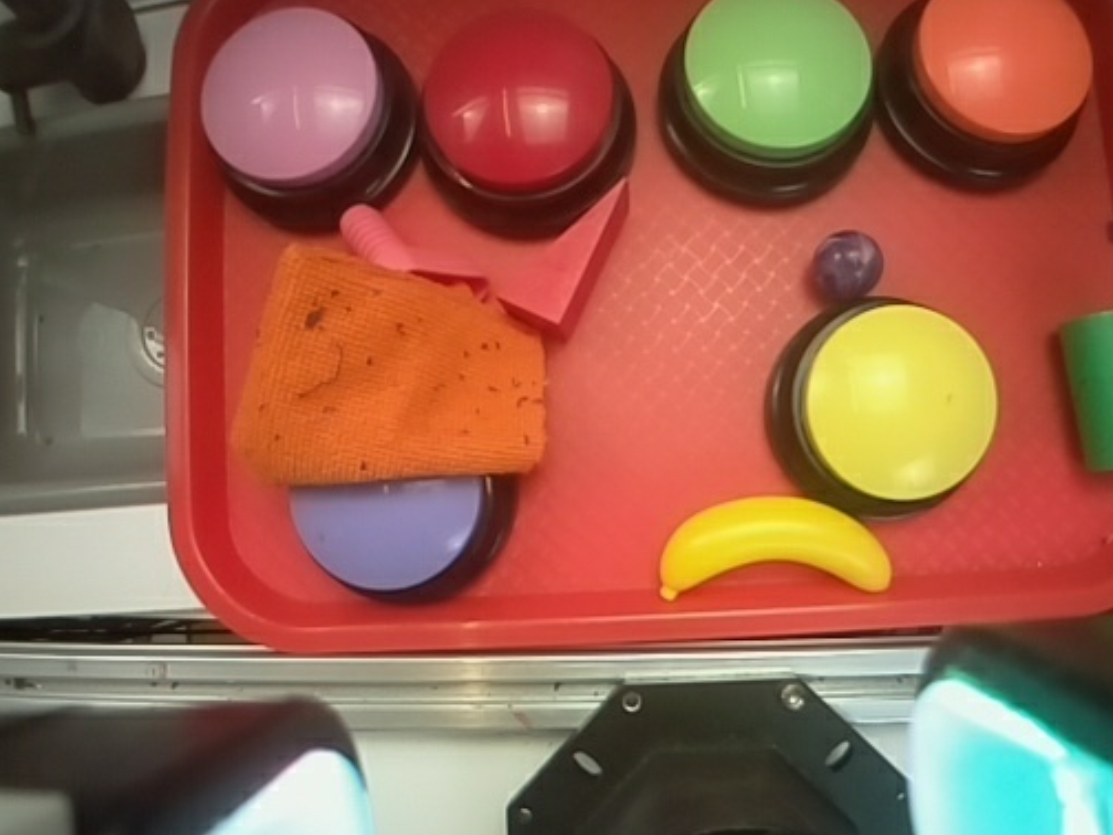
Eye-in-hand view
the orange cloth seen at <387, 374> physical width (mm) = 67
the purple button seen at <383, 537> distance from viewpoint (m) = 0.259
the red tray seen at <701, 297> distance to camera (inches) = 11.6
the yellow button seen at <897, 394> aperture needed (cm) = 7.1
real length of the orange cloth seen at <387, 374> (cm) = 9.7
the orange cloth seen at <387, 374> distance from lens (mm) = 233
